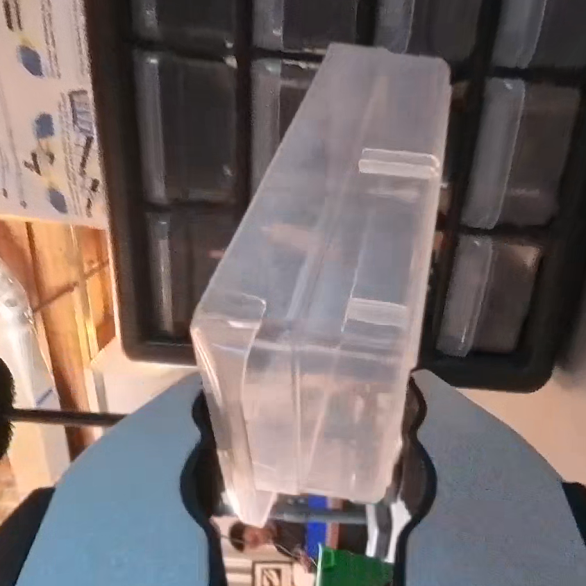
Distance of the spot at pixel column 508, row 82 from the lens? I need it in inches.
9 inches
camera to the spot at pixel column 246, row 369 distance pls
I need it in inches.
4 inches
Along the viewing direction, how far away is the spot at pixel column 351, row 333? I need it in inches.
4 inches
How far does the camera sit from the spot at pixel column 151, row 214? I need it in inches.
10 inches
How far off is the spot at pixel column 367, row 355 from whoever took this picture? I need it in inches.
4 inches
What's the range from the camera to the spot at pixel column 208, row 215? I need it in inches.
10 inches
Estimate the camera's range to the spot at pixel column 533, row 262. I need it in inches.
10 inches
